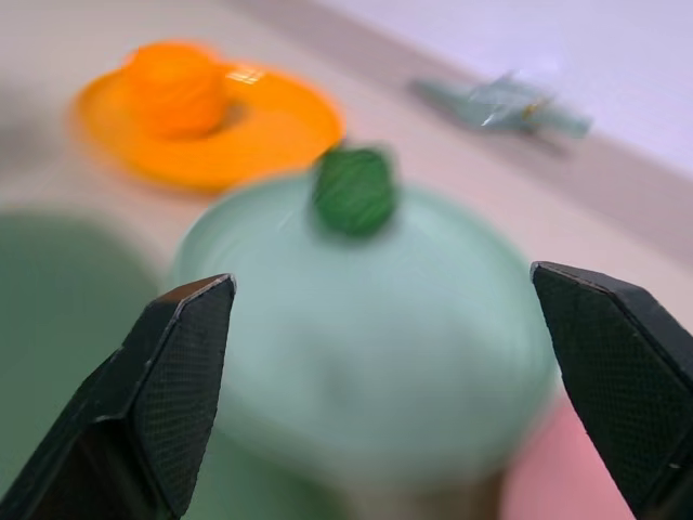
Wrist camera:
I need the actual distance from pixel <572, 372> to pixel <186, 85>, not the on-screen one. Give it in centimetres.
29.8 cm.
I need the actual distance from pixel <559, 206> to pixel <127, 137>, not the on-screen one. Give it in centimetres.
35.2 cm.
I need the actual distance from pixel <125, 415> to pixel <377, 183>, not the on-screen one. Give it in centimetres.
21.3 cm.
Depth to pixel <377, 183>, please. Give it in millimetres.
253 mm.
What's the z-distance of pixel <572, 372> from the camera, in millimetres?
86 mm.
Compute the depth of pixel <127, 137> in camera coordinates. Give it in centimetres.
31.4 cm.
